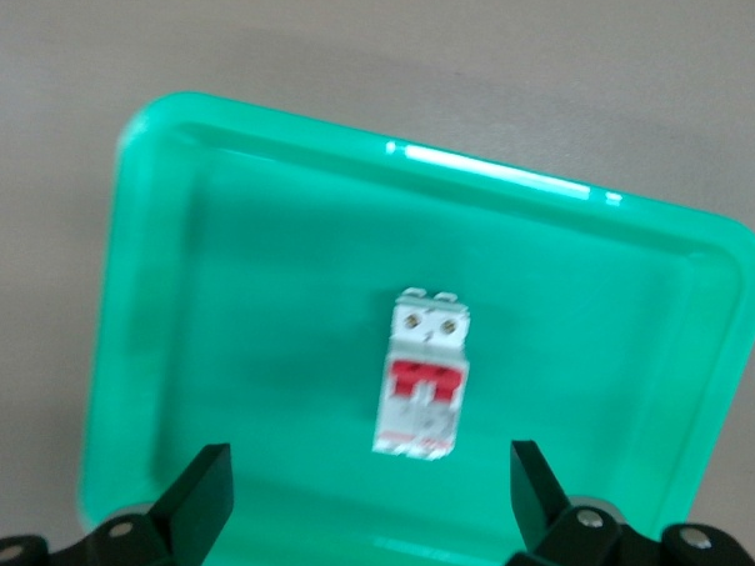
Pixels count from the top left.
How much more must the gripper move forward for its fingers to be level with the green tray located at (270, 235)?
11.3 cm
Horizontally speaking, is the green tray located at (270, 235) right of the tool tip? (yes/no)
no
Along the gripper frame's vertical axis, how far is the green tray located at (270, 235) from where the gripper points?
up by 6.9 cm
